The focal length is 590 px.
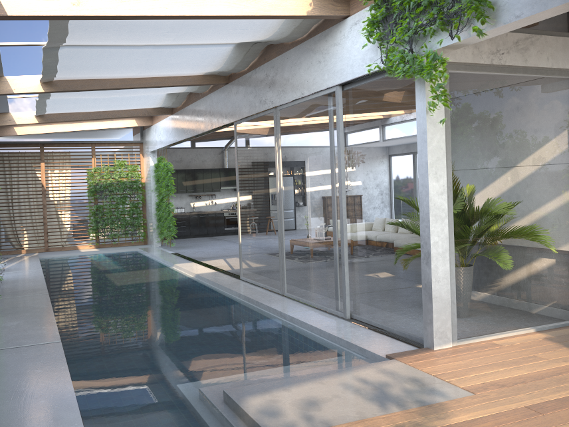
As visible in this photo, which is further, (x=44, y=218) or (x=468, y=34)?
(x=44, y=218)

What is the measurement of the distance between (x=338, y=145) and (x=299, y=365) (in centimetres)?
265

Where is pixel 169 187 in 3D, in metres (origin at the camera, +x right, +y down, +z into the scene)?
(-3.05, -0.70, 15.63)

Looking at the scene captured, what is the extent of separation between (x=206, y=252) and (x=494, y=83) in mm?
10266

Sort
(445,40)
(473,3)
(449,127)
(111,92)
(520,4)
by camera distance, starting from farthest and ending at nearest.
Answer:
(111,92) > (449,127) > (445,40) > (473,3) > (520,4)

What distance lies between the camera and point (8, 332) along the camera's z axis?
22.3 feet

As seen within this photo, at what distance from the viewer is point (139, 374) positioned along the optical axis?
5342 millimetres

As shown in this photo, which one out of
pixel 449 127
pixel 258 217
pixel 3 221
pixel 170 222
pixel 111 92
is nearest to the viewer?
pixel 449 127

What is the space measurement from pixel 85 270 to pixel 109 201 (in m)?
4.71

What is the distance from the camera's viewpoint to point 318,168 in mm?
7376

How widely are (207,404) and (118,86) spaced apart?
652 cm

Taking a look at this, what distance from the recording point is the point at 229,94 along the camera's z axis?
10256mm

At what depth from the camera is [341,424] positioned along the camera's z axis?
385cm

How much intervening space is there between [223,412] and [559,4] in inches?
146

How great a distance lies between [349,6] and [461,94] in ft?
5.75

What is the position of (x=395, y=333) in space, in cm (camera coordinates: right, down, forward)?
(115, 125, 618)

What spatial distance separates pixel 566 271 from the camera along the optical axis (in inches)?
245

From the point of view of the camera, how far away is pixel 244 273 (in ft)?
33.1

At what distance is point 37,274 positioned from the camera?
11.8 meters

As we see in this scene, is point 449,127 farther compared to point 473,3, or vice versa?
point 449,127

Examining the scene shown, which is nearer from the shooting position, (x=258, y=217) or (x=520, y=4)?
(x=520, y=4)

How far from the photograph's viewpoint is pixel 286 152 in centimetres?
823

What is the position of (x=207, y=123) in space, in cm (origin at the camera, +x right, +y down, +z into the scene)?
(-153, -178, 1157)
